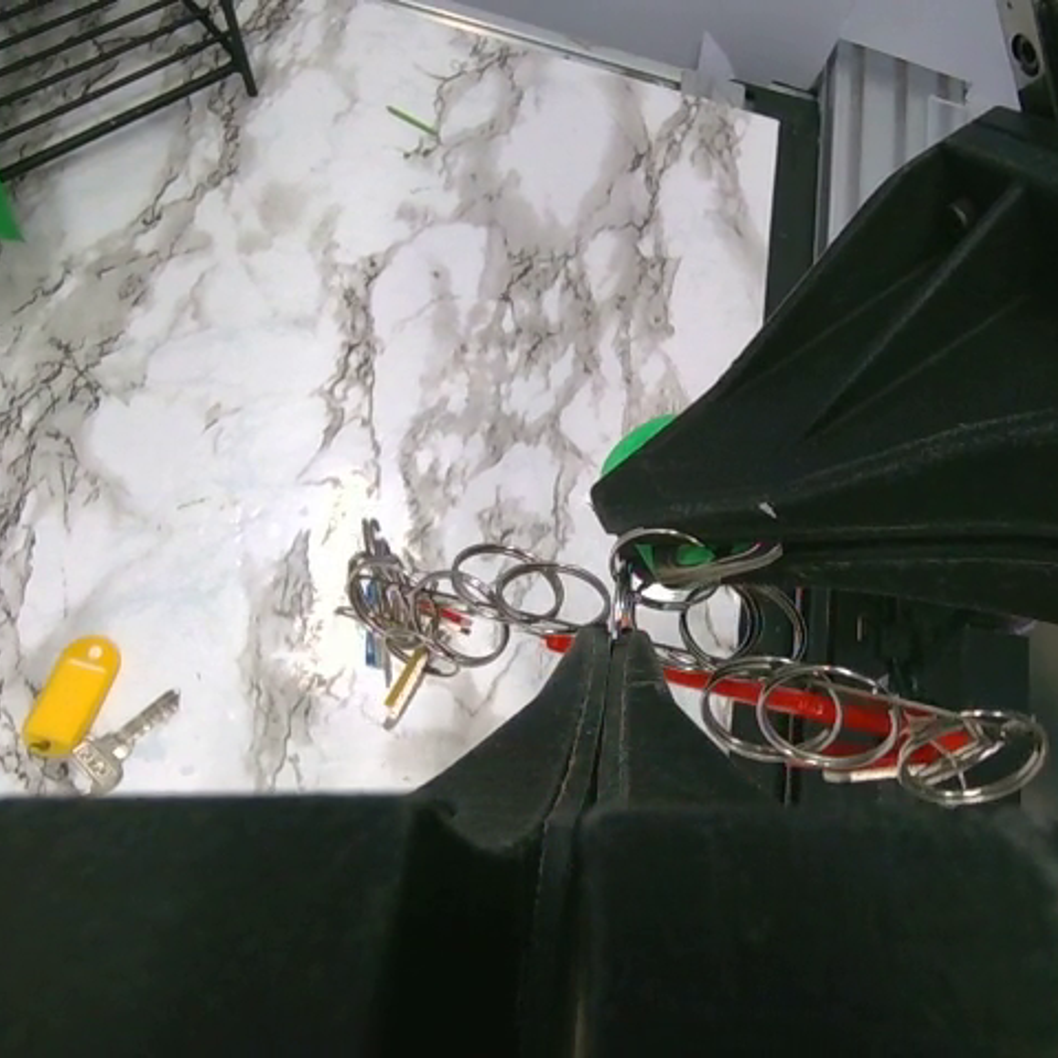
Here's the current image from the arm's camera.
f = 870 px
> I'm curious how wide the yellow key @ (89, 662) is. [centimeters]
My estimate is 2.2 cm.
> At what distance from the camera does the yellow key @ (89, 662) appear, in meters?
Close to 0.347 m.
